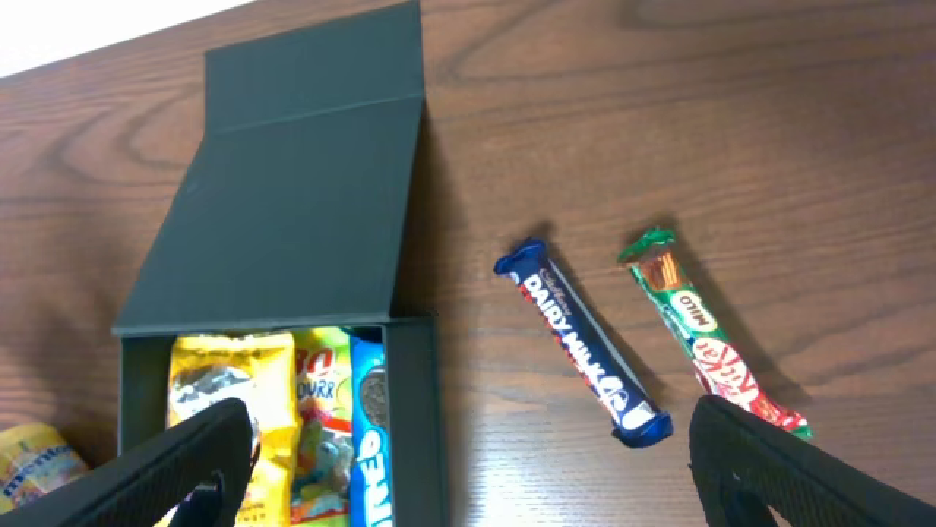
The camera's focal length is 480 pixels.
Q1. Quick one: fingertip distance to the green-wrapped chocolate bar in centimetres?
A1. 22.5cm

